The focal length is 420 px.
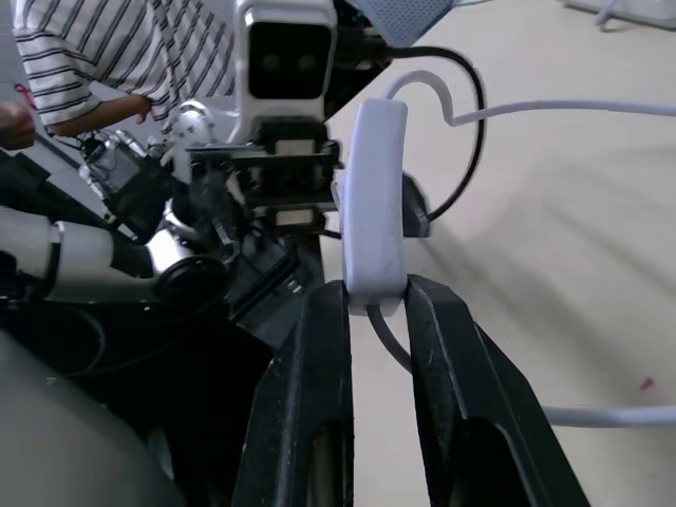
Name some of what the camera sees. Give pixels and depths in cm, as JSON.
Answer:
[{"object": "switch", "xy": [375, 211], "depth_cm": 9.7}, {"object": "striped shirt", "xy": [63, 54], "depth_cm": 101.6}]

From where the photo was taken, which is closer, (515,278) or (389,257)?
(389,257)

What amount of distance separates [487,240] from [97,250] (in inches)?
12.02

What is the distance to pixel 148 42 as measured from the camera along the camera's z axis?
1106 millimetres

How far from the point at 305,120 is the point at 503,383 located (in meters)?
0.178

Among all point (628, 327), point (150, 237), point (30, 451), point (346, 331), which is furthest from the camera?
point (150, 237)

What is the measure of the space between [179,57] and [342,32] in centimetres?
114.6

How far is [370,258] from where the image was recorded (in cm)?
9.2

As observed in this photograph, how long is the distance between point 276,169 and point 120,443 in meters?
0.278

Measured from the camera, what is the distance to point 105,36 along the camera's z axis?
1.044m

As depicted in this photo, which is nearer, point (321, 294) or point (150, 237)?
point (321, 294)

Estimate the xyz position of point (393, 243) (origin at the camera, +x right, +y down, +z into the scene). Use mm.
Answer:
(14, -2, 94)

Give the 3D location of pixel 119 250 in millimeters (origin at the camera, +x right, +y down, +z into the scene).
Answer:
(-178, -2, 347)

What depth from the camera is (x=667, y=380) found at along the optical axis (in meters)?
0.181

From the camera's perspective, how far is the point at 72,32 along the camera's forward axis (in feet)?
3.317

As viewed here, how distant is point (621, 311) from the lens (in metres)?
0.213

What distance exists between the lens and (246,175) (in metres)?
0.209

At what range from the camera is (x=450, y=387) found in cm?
6.3
